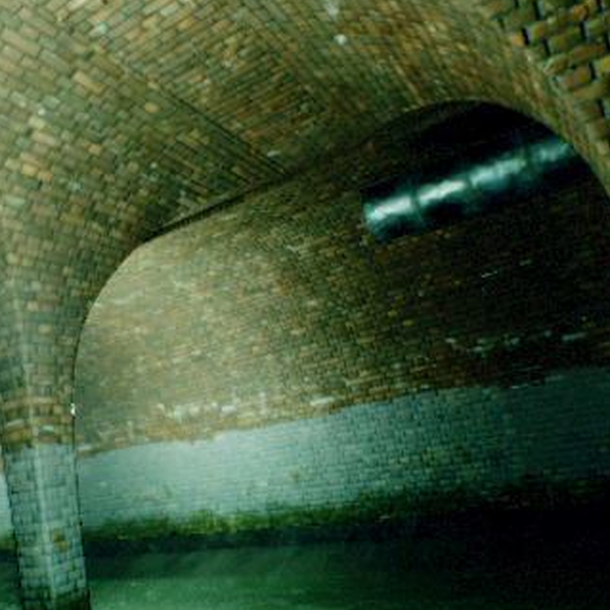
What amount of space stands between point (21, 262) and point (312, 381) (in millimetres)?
5297

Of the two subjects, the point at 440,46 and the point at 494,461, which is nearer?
the point at 440,46

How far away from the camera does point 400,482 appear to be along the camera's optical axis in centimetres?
869

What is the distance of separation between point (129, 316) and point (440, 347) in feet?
16.1

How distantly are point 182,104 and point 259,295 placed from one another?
172 inches

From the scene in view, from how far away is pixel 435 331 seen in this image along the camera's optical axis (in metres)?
8.68

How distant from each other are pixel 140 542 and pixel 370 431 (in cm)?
470

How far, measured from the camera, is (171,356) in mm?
10185

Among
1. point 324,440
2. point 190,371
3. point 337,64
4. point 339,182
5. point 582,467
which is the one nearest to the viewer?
point 337,64

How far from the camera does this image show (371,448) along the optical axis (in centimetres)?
892

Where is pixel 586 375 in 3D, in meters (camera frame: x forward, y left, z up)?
(7.97, -3.30, -0.91)

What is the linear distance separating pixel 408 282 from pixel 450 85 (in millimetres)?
4011

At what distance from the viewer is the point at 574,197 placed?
25.3 feet

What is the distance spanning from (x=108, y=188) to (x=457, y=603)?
5623 millimetres

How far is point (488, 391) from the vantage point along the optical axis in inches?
330

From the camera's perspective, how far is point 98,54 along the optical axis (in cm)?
429

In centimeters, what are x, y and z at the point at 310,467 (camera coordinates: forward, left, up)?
(925, -4, -251)

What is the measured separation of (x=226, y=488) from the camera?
32.1 ft

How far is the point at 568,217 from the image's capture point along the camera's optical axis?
7828 millimetres

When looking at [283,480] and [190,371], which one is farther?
[190,371]

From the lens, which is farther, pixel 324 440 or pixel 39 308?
pixel 324 440

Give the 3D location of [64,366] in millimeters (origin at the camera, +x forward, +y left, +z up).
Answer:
(5438, 2275, -586)

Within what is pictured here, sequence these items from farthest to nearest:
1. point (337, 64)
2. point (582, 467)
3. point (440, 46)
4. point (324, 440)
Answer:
1. point (324, 440)
2. point (582, 467)
3. point (337, 64)
4. point (440, 46)
